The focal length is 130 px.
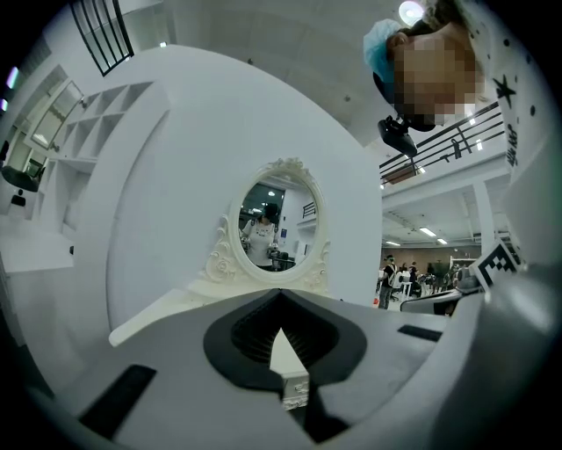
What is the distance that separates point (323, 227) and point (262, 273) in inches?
17.05

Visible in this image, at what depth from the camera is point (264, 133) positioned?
759 mm

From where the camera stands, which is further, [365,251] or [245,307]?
[365,251]

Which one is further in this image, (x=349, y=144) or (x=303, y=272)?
(x=349, y=144)

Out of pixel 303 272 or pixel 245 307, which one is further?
pixel 303 272

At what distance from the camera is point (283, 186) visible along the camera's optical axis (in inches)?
29.72

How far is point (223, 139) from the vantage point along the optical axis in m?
0.690

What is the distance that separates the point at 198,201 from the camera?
0.623 metres

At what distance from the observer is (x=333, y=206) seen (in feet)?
2.701

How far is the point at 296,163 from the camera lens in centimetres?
73.2

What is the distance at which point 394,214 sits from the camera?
3190 millimetres

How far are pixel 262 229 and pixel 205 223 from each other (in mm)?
296

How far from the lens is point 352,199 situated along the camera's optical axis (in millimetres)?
895

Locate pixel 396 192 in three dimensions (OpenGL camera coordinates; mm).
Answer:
(2912, 822, -2655)

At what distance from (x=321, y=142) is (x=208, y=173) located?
0.815m

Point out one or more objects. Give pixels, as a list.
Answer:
- oval mirror [274, 220]

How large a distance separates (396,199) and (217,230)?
384.8 centimetres

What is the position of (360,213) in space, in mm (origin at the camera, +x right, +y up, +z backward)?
(604, 95, -908)
